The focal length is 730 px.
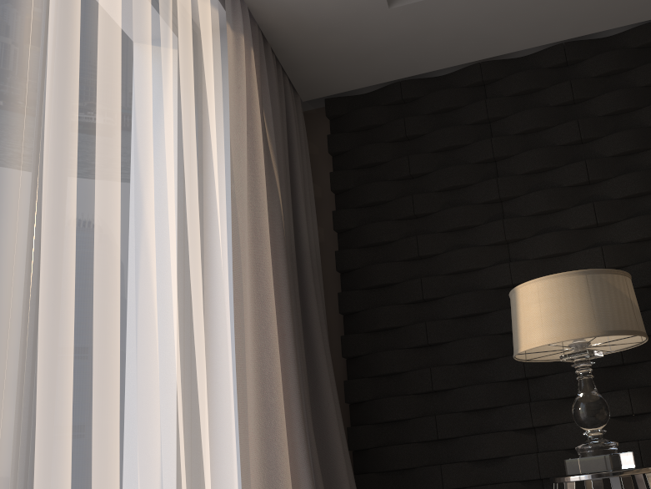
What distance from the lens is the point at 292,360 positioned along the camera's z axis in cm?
263

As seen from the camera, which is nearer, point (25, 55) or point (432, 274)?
point (25, 55)

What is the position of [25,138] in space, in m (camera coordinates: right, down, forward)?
(-0.57, -0.20, 1.52)

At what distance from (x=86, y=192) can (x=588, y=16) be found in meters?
2.35

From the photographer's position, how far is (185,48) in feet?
7.71

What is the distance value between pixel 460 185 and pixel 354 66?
2.46ft

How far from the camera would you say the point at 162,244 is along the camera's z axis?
2030mm

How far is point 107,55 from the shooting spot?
1.79 m

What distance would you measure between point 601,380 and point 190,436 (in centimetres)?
165

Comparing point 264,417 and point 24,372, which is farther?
point 264,417

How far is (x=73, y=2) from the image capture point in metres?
1.67

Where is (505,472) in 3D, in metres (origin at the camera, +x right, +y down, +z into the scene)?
(0.72, 0.92, 2.90)

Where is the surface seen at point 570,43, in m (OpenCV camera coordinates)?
(1.12, -0.93, 3.25)

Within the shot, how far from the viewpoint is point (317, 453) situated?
9.58 feet

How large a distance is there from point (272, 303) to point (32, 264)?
1.22m

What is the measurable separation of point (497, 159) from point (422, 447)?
1314 mm

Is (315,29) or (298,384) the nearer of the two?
(298,384)

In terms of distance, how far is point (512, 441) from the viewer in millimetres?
2913

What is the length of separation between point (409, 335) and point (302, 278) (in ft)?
1.74

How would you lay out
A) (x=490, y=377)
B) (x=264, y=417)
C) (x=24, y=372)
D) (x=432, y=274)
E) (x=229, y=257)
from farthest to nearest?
(x=432, y=274)
(x=490, y=377)
(x=229, y=257)
(x=264, y=417)
(x=24, y=372)

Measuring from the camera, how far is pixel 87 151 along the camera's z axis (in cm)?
171

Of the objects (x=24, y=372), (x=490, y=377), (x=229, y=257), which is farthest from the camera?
(x=490, y=377)

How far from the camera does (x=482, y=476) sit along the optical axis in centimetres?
294
